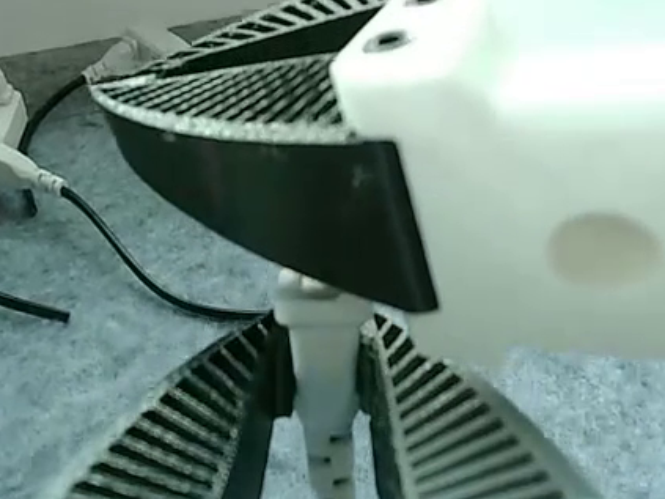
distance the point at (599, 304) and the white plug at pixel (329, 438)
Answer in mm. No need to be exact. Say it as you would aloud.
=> Sixty-four millimetres.
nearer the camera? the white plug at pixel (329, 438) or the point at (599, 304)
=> The point at (599, 304).
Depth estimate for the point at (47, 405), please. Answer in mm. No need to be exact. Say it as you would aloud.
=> Two hundred seventy-one millimetres.
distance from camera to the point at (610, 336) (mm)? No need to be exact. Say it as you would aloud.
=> Seventy-six millimetres.
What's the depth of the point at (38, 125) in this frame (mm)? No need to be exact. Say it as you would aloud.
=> Four hundred forty-one millimetres.
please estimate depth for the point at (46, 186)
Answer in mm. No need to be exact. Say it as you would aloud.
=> Three hundred sixty-one millimetres.
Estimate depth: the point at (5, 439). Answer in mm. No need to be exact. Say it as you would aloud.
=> Two hundred fifty-seven millimetres.
